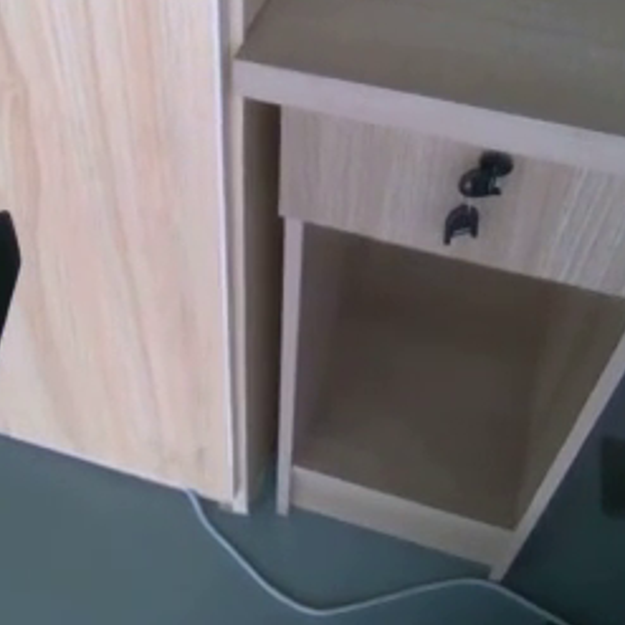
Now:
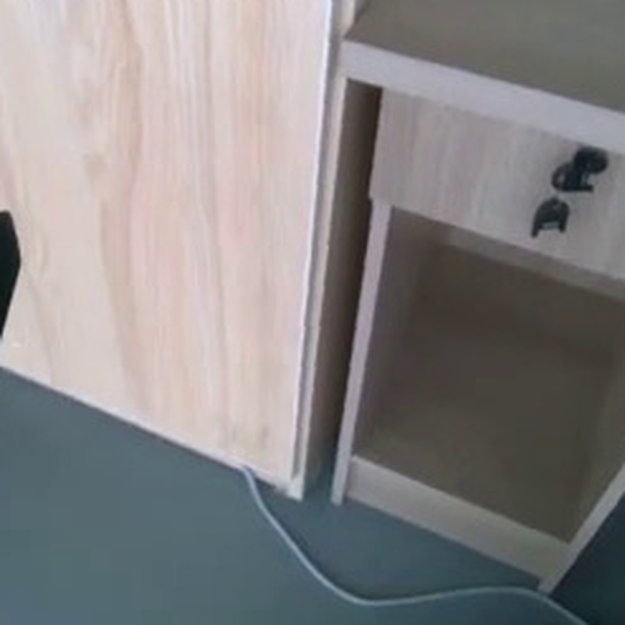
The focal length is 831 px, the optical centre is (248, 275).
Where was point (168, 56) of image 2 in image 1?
[56, 87]
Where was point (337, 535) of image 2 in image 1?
[286, 546]
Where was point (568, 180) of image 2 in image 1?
[475, 186]
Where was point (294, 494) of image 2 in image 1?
[239, 509]
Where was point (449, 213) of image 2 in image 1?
[361, 226]
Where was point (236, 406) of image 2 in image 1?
[169, 429]
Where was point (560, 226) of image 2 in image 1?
[472, 231]
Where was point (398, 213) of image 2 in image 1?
[311, 229]
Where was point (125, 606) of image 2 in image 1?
out of view
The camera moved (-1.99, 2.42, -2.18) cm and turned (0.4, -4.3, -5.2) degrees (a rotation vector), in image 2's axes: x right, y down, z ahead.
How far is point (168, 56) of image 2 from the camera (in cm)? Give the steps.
Same point in image 1: (56, 87)
Lens distortion: small
With the camera's turn undone = (56, 87) rotated by (-0.4, 4.3, 5.2) degrees = (138, 82)
Shift in x = 138 - 168 = -30 px
Pixels from centre = 138 - 248 = -110 px
Depth = (focal length * move right - pixels from centre * move ahead) / shift = (831 * (-1.99) - (-110) * (-2.18)) / (-30) = (-1653.69 - 239.8) / (-30) = -1893.49 / (-30) = 63.1 cm
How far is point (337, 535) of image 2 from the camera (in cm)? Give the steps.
Same point in image 1: (286, 546)
Lens distortion: small
With the camera's turn undone = (286, 546) rotated by (-0.4, 4.3, 5.2) degrees = (324, 559)
Shift in y = 559 - 535 = 24 px
Pixels from centre = 559 - 275 = 284 px
Depth = (focal length * move down - pixels from centre * move ahead) / shift = (831 * 2.42 - 284 * (-2.18)) / 24 = (2011.02 - (-619.12)) / 24 = 2630.14 / 24 = 109.6 cm
